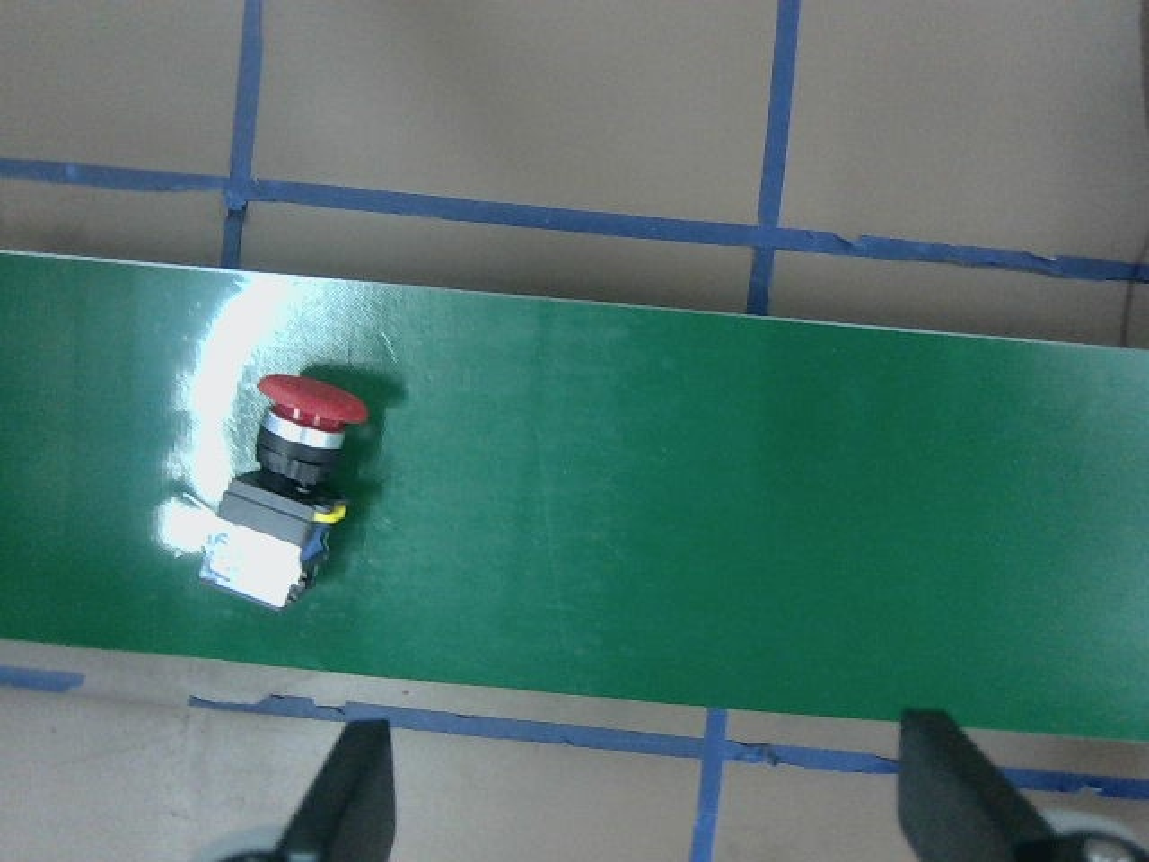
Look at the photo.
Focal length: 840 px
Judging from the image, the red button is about 40 millimeters long.
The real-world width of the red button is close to 18 millimeters.
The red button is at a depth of 299 millimeters.
